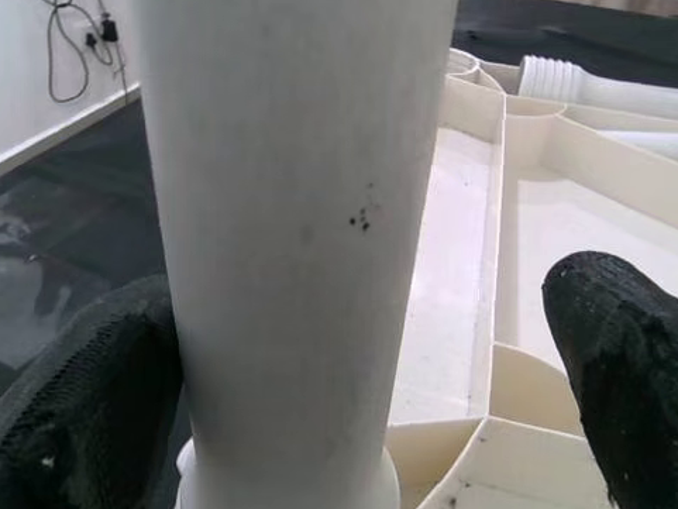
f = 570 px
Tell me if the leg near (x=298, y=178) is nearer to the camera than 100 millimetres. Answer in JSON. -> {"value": true}
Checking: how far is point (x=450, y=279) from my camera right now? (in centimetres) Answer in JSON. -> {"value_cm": 24.3}
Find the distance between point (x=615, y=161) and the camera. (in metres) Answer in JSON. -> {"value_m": 0.294}
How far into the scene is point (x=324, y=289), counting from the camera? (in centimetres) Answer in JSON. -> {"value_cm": 7.0}
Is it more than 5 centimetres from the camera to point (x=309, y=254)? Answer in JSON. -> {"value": true}
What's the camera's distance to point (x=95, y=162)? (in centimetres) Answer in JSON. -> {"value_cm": 31.5}
